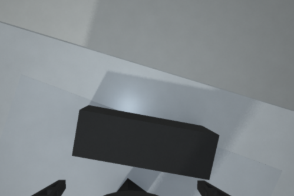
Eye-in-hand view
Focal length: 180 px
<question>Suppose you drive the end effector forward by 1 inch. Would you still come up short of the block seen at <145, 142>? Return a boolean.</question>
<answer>True</answer>
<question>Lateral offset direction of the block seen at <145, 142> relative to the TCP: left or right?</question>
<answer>Right</answer>
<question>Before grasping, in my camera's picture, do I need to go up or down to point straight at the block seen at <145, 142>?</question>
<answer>Up</answer>
